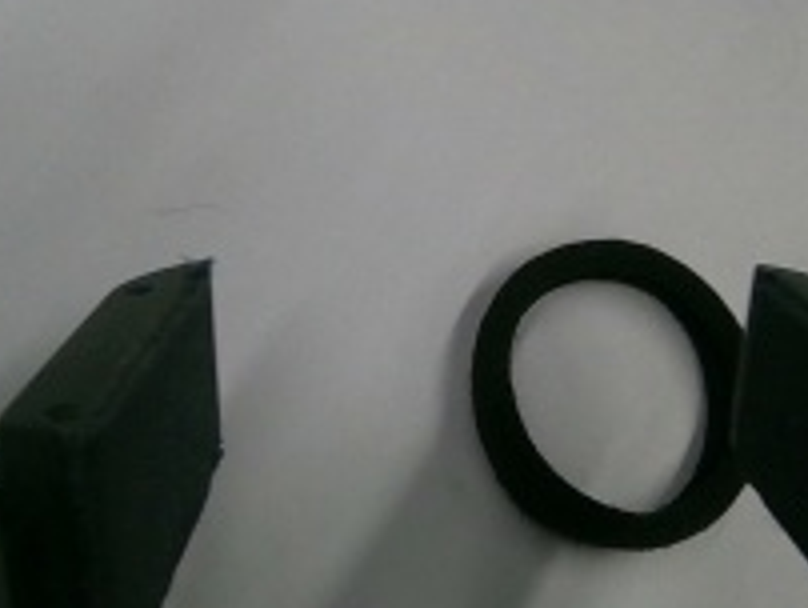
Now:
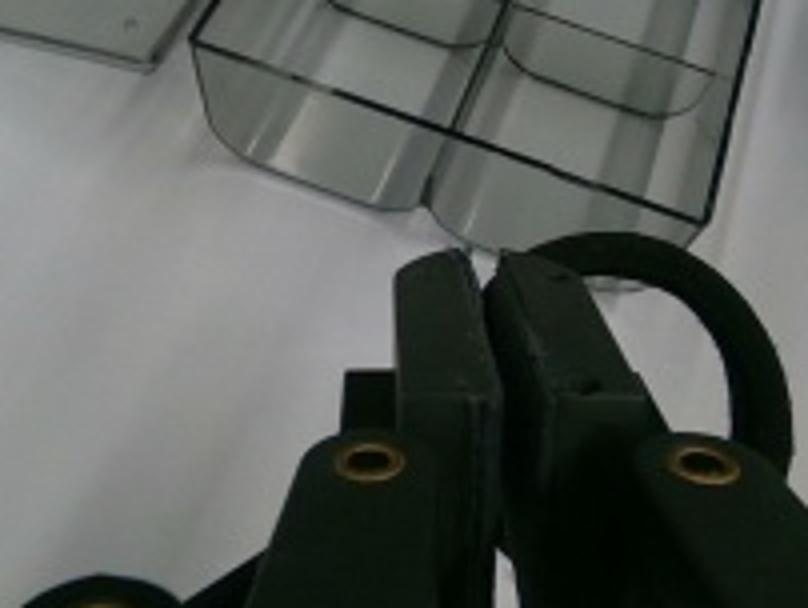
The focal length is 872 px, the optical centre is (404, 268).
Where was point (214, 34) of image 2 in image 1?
out of view
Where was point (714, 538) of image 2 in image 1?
on the gripper
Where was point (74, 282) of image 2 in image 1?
out of view
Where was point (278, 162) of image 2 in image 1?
out of view
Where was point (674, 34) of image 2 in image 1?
out of view
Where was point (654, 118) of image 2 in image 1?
out of view
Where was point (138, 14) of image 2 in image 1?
out of view
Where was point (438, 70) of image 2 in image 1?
out of view
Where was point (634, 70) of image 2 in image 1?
out of view
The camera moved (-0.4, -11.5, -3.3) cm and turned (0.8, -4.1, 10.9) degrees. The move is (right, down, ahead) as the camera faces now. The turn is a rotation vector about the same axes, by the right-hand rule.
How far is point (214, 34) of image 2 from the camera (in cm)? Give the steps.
Same point in image 1: out of view, so can't triangulate
Depth by eye ≈ 20.8 cm
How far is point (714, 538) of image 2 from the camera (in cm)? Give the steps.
Same point in image 1: it moves with the camera, so can't triangulate
Depth by eye ≈ 6.3 cm
